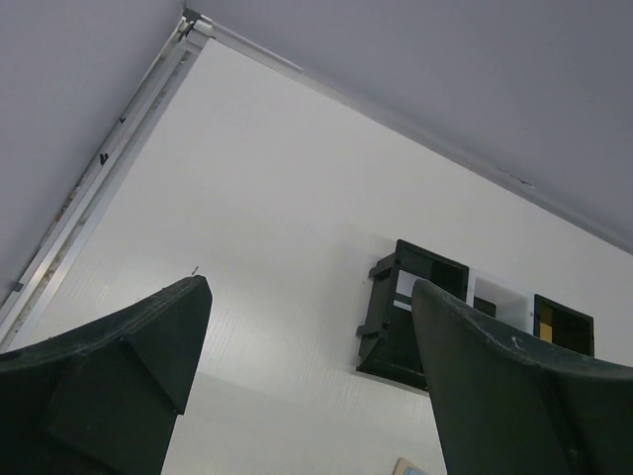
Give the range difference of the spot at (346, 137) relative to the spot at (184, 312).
53 cm
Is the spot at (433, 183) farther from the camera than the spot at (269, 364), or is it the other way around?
The spot at (433, 183)
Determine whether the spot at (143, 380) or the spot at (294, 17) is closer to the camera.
The spot at (143, 380)
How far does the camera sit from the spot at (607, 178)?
68 cm
